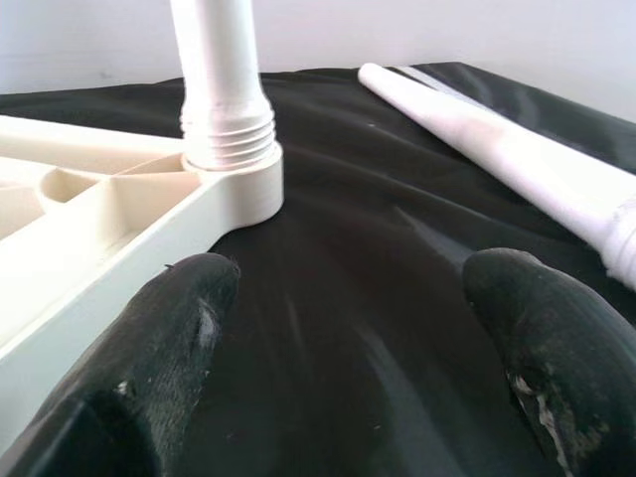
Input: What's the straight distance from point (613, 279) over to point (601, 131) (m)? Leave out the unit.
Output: 0.221
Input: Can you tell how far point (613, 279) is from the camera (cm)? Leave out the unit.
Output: 17.5
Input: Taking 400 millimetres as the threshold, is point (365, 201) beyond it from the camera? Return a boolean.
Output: false
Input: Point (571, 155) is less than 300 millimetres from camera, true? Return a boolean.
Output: true
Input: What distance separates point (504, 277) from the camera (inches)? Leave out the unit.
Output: 3.2
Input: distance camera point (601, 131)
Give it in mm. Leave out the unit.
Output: 336
